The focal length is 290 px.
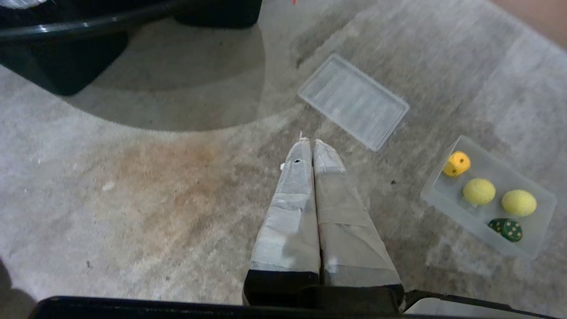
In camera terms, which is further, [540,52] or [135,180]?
[540,52]

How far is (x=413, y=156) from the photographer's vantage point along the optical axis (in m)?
0.76

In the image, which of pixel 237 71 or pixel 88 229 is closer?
pixel 88 229

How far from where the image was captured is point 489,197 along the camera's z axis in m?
0.68

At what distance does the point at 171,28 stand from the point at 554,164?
115.2 cm

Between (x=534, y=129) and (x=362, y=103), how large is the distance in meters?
0.52

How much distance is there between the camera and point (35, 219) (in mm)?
623

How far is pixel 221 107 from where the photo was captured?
2.481 ft

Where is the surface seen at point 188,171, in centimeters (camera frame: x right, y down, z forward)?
(-22.7, 1.7, 69.0)

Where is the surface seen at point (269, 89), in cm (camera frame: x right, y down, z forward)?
(-3.9, -20.5, 78.9)

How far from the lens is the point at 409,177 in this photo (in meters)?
0.74

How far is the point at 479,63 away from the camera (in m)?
0.90

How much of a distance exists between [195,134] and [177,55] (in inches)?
9.95

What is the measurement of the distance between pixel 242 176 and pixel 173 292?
0.29 meters

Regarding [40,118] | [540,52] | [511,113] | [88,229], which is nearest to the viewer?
[88,229]

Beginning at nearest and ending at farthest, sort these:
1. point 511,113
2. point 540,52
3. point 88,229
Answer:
point 88,229 < point 511,113 < point 540,52

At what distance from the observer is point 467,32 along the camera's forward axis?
0.94 meters

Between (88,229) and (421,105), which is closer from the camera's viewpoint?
(88,229)

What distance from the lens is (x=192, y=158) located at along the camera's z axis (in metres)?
0.70

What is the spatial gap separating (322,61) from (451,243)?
592mm

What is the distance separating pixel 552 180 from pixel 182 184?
0.98 metres

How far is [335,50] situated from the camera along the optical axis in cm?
85.7

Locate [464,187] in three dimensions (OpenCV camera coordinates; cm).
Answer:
(44.5, 5.7, 70.1)
